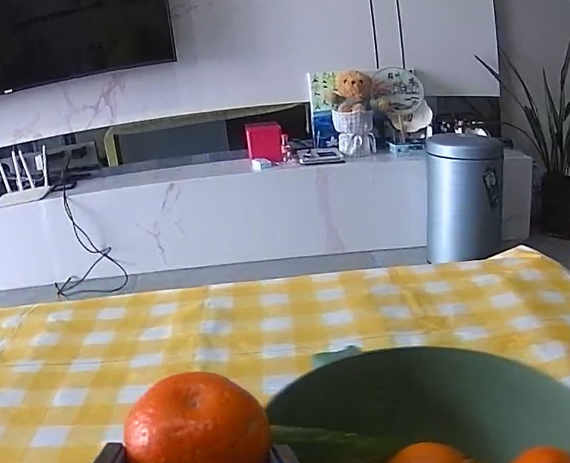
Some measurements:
**Where along the depth axis is the surface at (x=531, y=441), counting from the camera? No need to be exact. Reply in plain English.**
The depth of the surface at (x=531, y=441) is 30 cm.

**Can you tell if the surface at (x=564, y=147) is more than 80 cm away from the camera? Answer yes or no.**
yes

**Pick the nearer of the surface at (x=312, y=307) and the surface at (x=144, y=113). Reply in plain English.**
In the depth comparison of the surface at (x=312, y=307) and the surface at (x=144, y=113), the closer one is the surface at (x=312, y=307).

**Can you tell how far the surface at (x=279, y=48) is from the camera? No need to be exact. Reply in plain English.**
The estimated depth of the surface at (x=279, y=48) from the camera is 193 cm.

**Compute the depth of the surface at (x=331, y=264) in camera coordinates. No need to be exact. Reply in plain English.**
From the viewpoint of this photo, the surface at (x=331, y=264) is 182 cm away.

**So is the surface at (x=401, y=30) further from the camera than 100 cm, would you say? Answer yes or no.**
yes

